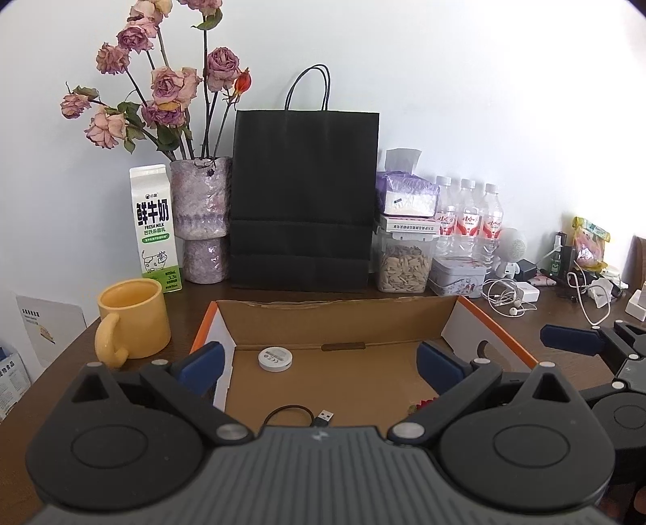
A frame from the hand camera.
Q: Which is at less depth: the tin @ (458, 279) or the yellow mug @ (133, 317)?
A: yellow mug
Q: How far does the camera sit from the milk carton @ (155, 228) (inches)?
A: 18.2
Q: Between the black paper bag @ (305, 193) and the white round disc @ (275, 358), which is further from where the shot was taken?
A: black paper bag
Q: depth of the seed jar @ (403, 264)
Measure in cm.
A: 53.6
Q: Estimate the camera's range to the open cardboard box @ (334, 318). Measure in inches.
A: 14.5
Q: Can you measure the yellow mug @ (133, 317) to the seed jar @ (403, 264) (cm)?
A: 44.4
